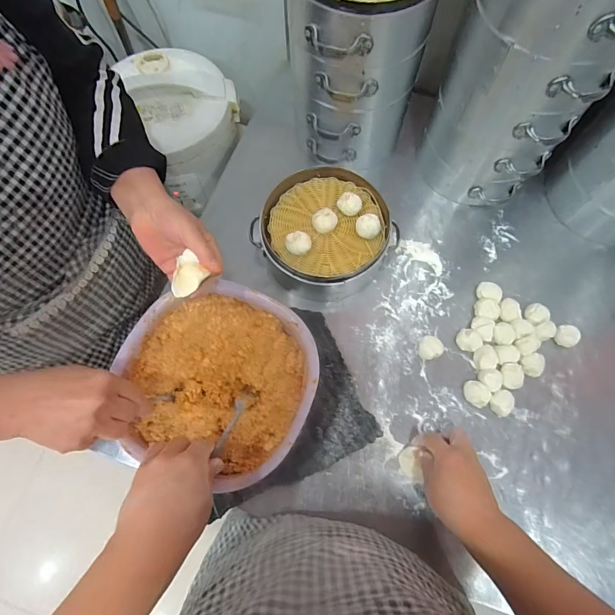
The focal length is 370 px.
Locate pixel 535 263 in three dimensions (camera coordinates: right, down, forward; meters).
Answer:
(0.492, -0.095, 0.801)

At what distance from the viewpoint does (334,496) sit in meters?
0.486

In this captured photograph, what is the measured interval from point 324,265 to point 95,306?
0.342 meters

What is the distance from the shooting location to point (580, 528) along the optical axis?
0.474 m

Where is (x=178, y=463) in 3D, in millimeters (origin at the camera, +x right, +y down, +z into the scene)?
(-112, 135, 322)

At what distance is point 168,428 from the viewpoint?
43.7 cm

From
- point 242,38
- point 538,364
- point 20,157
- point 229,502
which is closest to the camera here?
point 20,157

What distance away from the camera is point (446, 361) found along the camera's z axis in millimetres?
549

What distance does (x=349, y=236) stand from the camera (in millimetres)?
558

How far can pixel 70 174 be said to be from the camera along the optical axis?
0.433 meters

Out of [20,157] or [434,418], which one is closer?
[20,157]

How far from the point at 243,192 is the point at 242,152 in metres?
0.079

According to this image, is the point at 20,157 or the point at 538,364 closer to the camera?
the point at 20,157

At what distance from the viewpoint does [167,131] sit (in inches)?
26.05

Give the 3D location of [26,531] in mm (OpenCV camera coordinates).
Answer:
(-902, 720, 1193)

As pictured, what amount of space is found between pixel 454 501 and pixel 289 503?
0.201 metres

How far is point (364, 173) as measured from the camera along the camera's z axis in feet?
2.342

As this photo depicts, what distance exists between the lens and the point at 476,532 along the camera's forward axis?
381 mm

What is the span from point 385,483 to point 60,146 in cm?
56.6

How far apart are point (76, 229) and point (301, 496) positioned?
1.455 feet

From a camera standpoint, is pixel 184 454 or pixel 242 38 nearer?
pixel 184 454

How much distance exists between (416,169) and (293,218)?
28.1cm

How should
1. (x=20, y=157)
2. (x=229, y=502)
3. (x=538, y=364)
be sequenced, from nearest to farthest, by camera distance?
(x=20, y=157)
(x=229, y=502)
(x=538, y=364)
